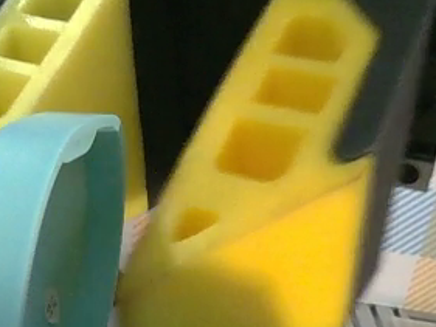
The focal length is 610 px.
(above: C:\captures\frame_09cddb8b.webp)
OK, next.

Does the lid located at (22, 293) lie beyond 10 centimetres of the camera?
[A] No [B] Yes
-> A
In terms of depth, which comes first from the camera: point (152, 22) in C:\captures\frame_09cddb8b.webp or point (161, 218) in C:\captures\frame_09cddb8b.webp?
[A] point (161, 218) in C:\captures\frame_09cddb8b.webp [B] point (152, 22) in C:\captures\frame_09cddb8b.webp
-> A
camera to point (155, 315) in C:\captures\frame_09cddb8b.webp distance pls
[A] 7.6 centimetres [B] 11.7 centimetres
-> A
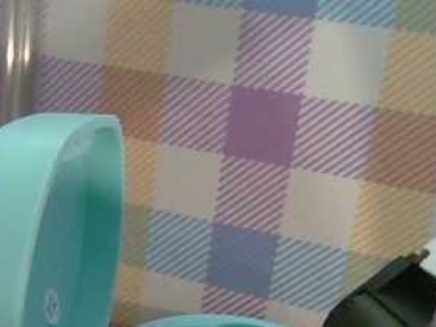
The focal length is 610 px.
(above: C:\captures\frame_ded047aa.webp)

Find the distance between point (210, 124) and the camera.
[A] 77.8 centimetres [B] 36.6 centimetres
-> A
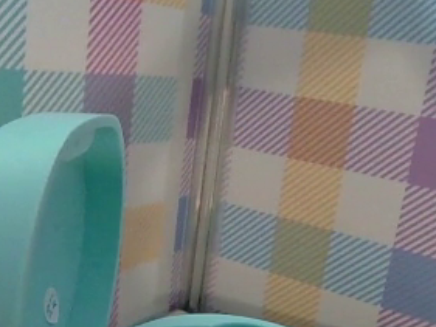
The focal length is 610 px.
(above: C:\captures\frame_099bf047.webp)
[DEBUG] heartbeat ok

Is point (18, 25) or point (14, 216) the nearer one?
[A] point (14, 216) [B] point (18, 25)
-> A
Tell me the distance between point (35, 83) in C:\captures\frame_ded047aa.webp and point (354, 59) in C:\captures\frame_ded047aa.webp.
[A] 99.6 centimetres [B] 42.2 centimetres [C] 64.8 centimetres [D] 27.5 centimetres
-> B
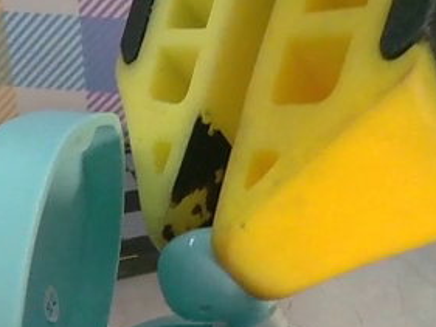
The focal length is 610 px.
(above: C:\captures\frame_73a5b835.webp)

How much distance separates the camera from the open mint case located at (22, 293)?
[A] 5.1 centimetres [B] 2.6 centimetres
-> A
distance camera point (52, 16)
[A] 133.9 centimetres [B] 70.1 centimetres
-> B
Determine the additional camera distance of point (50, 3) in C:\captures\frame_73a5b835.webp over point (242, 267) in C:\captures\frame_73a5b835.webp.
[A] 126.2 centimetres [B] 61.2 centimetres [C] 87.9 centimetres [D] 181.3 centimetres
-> B
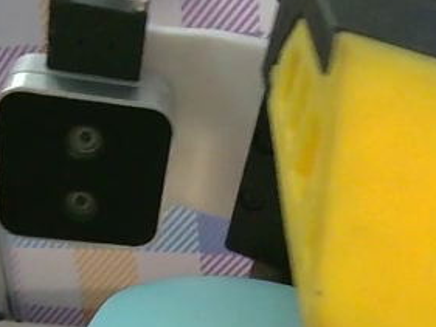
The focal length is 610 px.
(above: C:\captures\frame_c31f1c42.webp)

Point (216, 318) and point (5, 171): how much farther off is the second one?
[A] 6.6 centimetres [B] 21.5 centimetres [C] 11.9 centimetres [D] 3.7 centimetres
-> A
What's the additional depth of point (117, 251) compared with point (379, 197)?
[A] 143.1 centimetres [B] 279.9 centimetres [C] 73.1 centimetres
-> C
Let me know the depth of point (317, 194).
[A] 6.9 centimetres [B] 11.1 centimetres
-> A
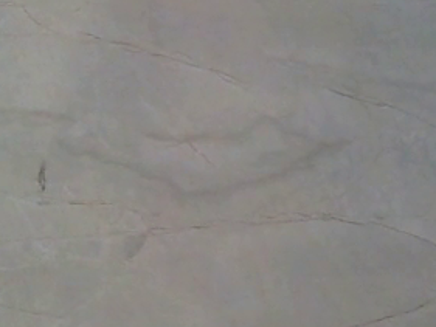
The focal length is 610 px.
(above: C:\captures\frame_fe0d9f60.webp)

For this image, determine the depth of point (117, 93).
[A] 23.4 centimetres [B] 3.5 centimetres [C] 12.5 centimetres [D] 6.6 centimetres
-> A
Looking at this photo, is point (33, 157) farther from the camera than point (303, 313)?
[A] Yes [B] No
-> A
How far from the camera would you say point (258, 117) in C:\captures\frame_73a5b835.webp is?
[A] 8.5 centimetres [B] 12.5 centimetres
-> A
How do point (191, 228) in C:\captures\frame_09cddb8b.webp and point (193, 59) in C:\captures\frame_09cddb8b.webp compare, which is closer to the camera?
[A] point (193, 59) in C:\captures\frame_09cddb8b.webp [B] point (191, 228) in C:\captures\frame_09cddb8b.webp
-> B
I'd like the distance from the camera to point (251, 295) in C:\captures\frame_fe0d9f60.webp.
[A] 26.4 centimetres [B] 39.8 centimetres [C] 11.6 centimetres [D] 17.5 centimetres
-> D
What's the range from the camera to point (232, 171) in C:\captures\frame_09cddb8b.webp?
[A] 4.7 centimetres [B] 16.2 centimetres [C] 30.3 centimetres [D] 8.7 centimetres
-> D
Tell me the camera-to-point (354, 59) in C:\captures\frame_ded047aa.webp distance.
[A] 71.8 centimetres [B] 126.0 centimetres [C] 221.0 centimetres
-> A
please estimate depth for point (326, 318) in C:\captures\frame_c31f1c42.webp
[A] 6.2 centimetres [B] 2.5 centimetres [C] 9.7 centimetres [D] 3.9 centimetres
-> A
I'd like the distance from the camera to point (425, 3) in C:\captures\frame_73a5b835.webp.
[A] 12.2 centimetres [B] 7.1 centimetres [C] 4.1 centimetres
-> B
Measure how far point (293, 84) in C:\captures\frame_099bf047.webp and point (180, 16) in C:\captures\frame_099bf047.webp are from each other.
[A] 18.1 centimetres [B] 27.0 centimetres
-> A
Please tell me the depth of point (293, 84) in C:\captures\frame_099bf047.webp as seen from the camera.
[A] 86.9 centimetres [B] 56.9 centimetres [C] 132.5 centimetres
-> A
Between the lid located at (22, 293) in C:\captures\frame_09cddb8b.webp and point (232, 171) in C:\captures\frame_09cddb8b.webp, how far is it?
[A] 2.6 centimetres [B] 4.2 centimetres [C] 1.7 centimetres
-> B
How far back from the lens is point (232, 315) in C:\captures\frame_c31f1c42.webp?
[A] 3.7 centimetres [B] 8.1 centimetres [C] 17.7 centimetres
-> B
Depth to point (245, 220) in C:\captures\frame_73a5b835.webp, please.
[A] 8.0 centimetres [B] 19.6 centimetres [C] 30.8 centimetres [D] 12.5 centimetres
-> A
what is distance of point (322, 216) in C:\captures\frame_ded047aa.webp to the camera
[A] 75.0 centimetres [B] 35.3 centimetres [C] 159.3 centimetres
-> A
